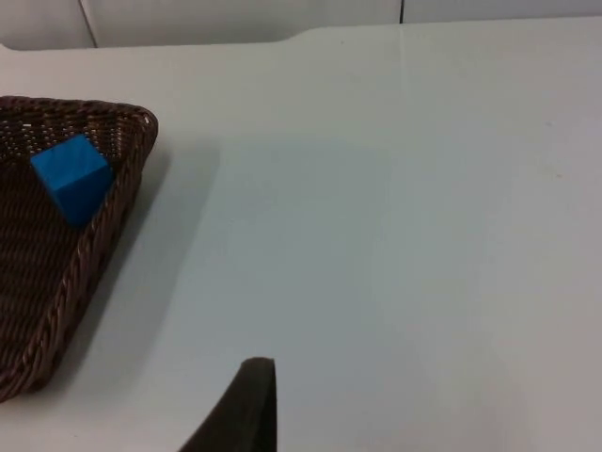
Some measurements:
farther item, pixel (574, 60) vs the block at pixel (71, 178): Pixel (574, 60).
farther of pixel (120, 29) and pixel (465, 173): Pixel (120, 29).
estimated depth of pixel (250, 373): 10.8 cm.
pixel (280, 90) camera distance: 65.2 cm.
